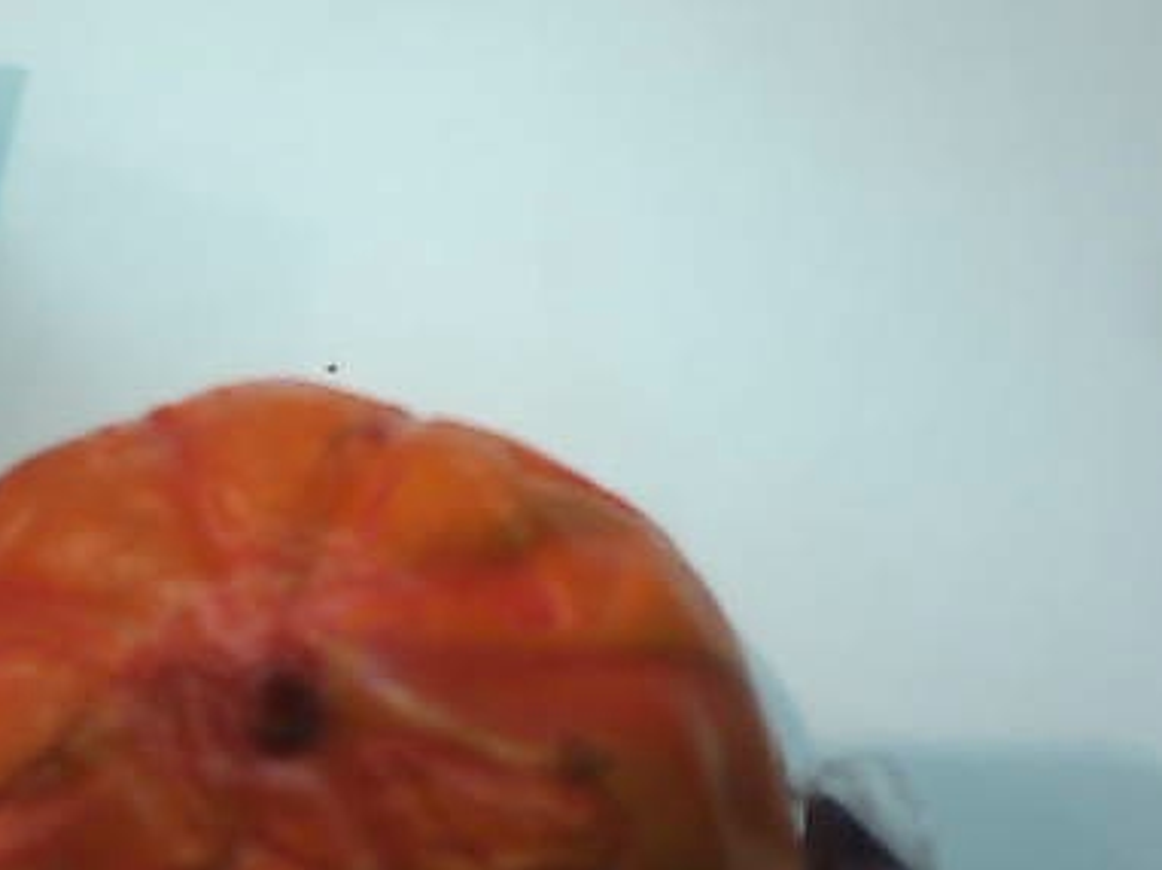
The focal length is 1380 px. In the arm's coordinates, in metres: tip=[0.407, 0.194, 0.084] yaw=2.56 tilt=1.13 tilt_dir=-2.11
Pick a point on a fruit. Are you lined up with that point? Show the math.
Fruit: pixel (299, 701)
Where the gripper would land, going straight down: (265, 822)
Gap right in the picture ≈ 0.006 m
Gap up in the picture ≈ 0.002 m
Picture right, in the arm's axes = (cos(yaw), sin(yaw)) = (cos(2.56), sin(2.56)) = (-0.836, 0.549)
Picture up, in the arm's axes = (-sin(yaw), cos(yaw)) = (-0.549, -0.836)
Move = gap right × picture right + gap up × picture up = 0.006 × (-0.836, 0.549) + 0.002 × (-0.549, -0.836) = (-0.006, 0.002) m
New position = tip + move = (0.407, 0.194) + (-0.006, 0.002) = (0.401, 0.196) m
Length of the move = √((-0.006)² + 0.002²) = 0.006 m
Lined up (within 0.02 m)? 0.006 < 0.02, so yes
